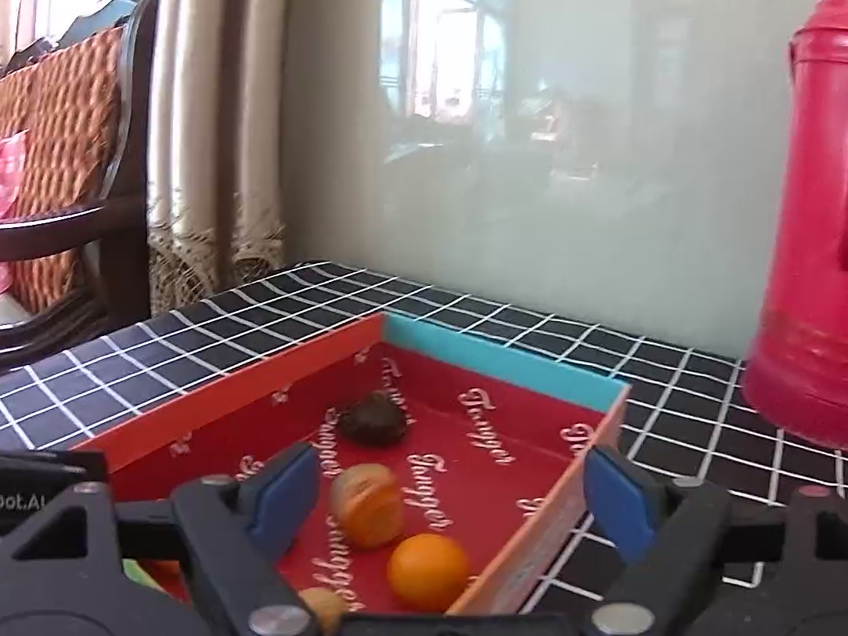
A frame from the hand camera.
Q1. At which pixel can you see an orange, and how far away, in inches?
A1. (x=429, y=572), 8.0 inches

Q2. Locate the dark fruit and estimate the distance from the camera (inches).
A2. (x=376, y=419), 12.7 inches

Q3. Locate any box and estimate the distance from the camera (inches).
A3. (x=468, y=350), 13.7 inches

